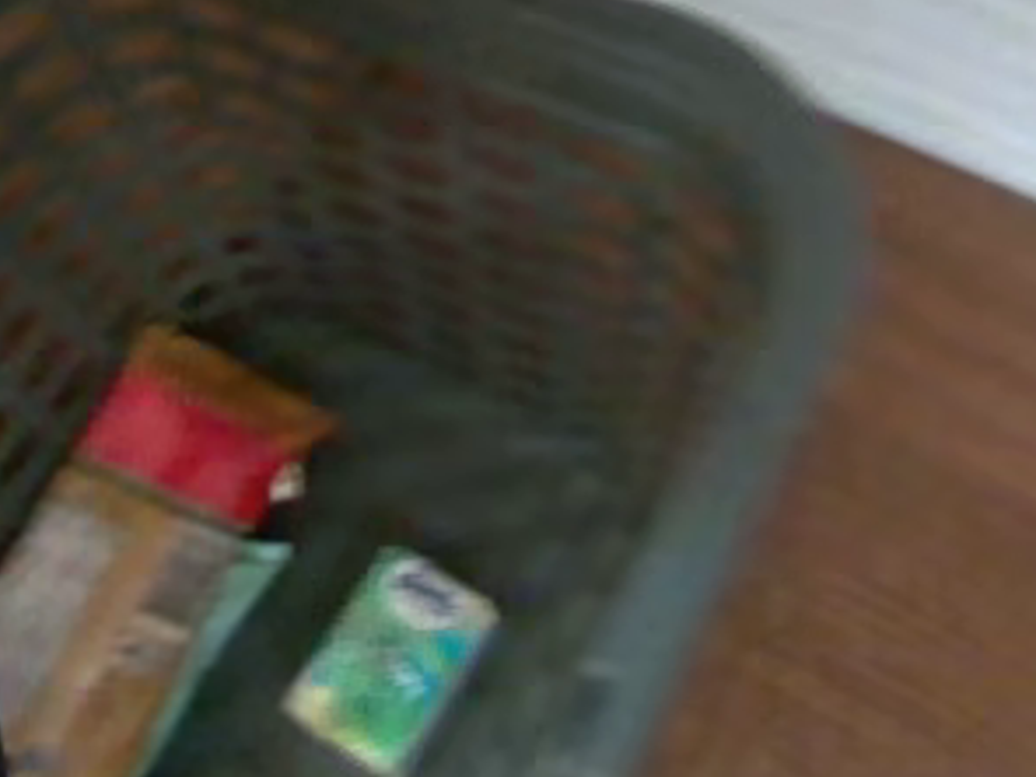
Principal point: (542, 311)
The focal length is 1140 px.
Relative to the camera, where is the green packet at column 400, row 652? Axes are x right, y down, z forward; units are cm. (-5.7, 13.9, 46.2)
